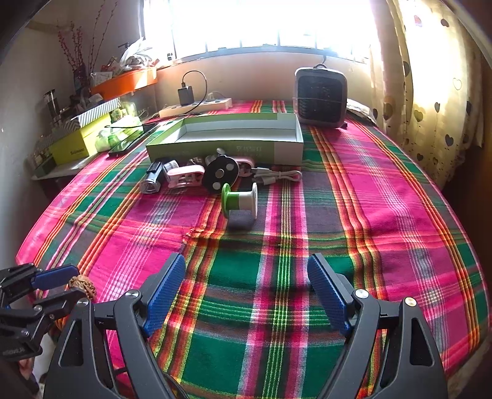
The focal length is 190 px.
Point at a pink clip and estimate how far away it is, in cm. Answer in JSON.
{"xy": [184, 176], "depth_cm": 22.0}
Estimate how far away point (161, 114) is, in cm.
57.1
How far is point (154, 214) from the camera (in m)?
0.197
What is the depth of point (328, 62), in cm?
48.6
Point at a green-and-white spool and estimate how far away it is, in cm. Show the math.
Position in the image: (240, 201)
Edges: (221, 201), (257, 201)
Span in the image = 257 - 221 = 36 px
Actual span ≈ 3.2 cm
Distance from the camera = focal length * actual span / span in the image = 190 * 3.2 / 36 = 16.9 cm
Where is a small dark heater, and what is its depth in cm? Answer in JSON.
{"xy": [320, 96], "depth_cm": 31.7}
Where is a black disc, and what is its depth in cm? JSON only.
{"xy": [222, 174], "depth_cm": 20.4}
